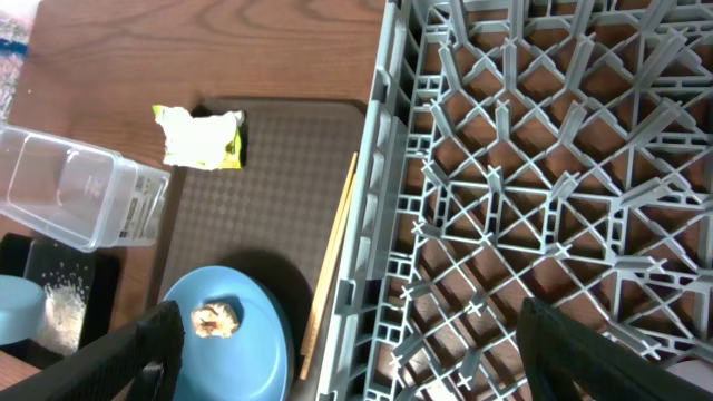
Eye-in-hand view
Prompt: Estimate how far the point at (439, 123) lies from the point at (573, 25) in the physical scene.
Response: 15.1 centimetres or so.

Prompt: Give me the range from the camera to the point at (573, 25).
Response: It's 32.7 centimetres away.

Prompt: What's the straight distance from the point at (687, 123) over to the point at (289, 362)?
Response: Approximately 42.5 centimetres.

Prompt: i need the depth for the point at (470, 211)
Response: 35.7 centimetres or so.

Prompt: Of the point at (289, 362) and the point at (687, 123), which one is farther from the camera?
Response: Farther: the point at (289, 362)

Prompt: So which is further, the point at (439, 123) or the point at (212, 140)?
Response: The point at (212, 140) is the farther one.

